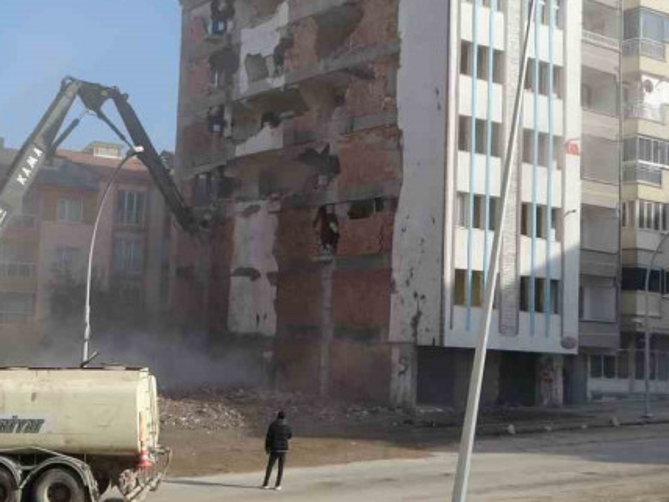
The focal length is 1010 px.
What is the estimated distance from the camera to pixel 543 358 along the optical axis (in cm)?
4534

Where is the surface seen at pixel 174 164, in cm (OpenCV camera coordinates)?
(-980, -527, 6116)

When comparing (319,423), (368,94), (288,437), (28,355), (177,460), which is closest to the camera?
(288,437)

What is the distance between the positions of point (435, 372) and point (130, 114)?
16311 mm

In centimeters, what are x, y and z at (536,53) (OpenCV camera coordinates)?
(870, -856, 4511)

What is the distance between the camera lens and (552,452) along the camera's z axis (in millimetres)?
30036

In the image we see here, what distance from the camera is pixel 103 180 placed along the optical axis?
2452 inches

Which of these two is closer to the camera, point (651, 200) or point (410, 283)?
point (410, 283)

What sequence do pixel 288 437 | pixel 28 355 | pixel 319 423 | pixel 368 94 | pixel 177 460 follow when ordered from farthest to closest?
pixel 28 355, pixel 368 94, pixel 319 423, pixel 177 460, pixel 288 437

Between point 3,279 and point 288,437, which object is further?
point 3,279

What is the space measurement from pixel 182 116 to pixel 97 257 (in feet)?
35.5

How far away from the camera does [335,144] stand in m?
46.4

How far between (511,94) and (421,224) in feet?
24.3

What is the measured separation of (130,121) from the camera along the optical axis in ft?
129

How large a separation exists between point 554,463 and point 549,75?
22.5 m

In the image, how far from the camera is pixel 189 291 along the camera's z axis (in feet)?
184

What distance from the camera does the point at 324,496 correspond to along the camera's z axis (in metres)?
21.8

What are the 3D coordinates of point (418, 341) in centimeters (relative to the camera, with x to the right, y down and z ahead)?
(327, 361, 4100)

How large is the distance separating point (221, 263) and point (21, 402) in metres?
35.2

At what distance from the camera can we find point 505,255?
4302cm

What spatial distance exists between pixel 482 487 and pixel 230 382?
1062 inches

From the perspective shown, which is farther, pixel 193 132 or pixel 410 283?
pixel 193 132

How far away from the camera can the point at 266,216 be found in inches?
1984
